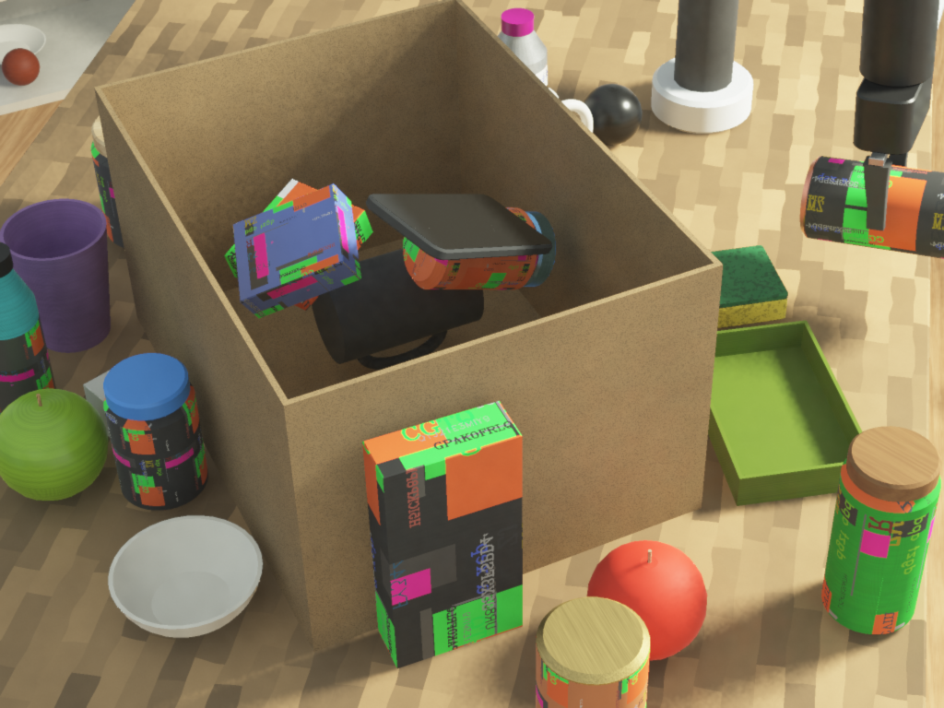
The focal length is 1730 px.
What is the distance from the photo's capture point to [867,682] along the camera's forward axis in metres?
1.125

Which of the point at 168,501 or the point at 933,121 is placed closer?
the point at 168,501

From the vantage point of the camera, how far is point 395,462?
103.9 centimetres

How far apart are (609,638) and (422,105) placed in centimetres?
58.0

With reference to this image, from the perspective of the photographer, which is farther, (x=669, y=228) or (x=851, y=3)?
(x=851, y=3)

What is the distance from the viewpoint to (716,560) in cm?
121.0

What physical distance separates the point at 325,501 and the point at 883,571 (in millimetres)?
359

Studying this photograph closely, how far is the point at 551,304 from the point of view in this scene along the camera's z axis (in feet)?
4.553

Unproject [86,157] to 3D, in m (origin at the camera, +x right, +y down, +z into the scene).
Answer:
(-0.361, -0.184, 1.619)

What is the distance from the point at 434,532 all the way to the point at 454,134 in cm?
48.7

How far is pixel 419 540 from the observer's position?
42.33 inches

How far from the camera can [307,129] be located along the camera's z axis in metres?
1.394

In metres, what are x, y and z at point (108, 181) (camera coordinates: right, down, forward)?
(-0.306, -0.145, 1.455)

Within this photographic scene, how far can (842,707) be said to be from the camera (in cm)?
111.0

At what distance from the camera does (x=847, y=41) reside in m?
1.751

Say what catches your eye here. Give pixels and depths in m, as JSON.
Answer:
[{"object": "mug", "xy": [390, 313], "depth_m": 1.288}]

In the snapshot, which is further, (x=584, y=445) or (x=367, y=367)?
(x=367, y=367)

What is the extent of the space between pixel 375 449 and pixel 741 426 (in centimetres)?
37.2
